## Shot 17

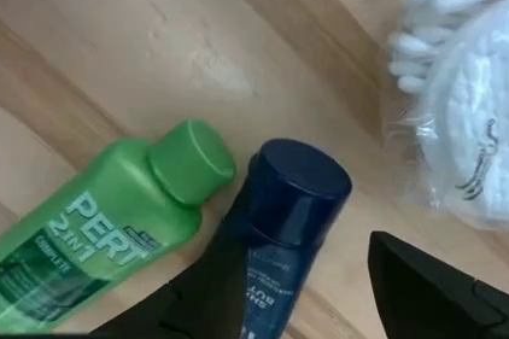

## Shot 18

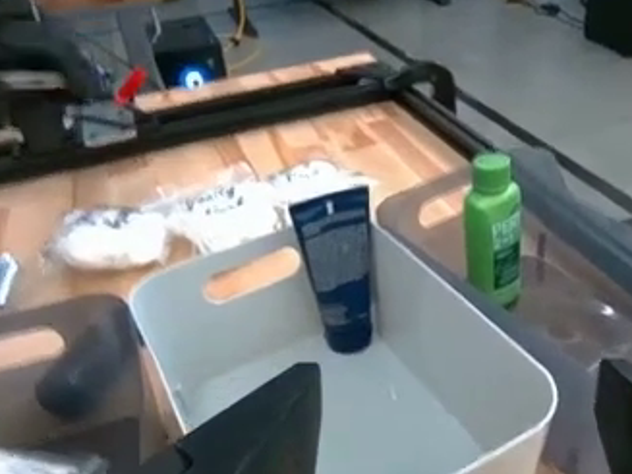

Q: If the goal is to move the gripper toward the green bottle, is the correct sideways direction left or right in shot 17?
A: left
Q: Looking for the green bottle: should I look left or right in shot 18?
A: right
